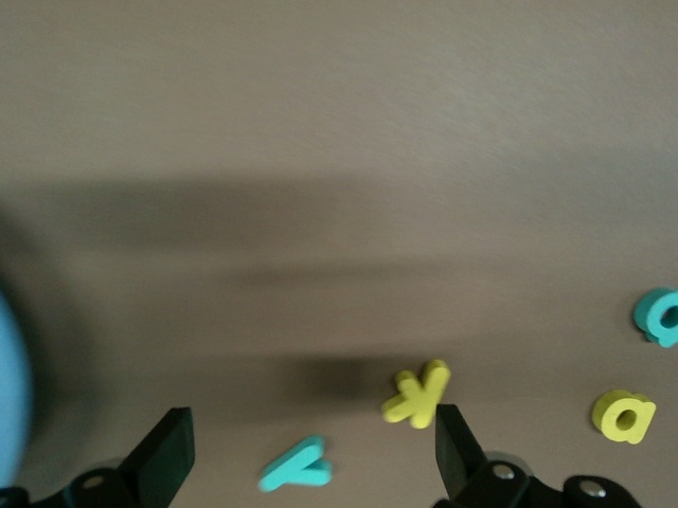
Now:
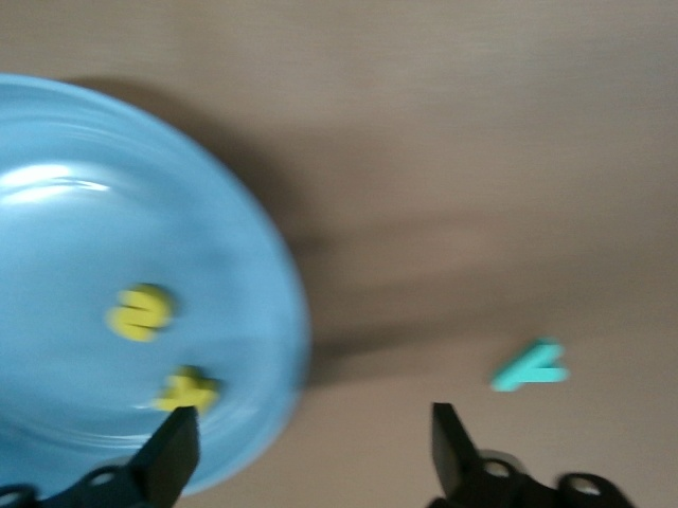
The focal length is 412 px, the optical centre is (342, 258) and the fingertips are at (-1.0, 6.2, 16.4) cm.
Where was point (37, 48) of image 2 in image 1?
out of view
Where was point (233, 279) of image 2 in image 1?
out of view
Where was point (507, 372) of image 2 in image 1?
[275, 471]
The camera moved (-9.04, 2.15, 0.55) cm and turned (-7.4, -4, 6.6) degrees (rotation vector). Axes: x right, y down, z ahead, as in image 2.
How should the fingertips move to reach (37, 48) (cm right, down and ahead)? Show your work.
Match in image 1: out of view, so can't triangulate
Depth ≈ 15.4 cm
Right of the camera ≈ -11.5 cm
Down from the camera ≈ -8.0 cm
From the fingertips = (right, down, depth) − fingertips = (-11.5, -8.0, 15.4) − (-1.0, 6.2, 16.4) = (-10.5, -14.2, -1.0) cm
Between the fingers? no
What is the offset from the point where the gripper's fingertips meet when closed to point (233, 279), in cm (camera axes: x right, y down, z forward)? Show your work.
Match in image 1: out of view, so can't triangulate
Depth ≈ 18.2 cm
Right of the camera = (x − centre x) × depth ÷ focal length = (233 − 342) × 18.2 ÷ 412 = -4.8 cm
Down from the camera = (y − centre y) × depth ÷ focal length = (279 − 258) × 18.2 ÷ 412 = 0.9 cm
From the fingertips = (right, down, depth) − fingertips = (-4.8, 0.9, 18.2) − (-1.0, 6.2, 16.4) = (-3.8, -5.3, 1.8) cm
Between the fingers? no
